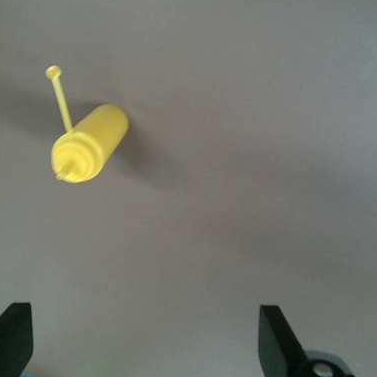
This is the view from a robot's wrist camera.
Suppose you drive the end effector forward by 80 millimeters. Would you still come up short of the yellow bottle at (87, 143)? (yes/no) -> Yes.
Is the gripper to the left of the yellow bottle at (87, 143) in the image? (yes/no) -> No.
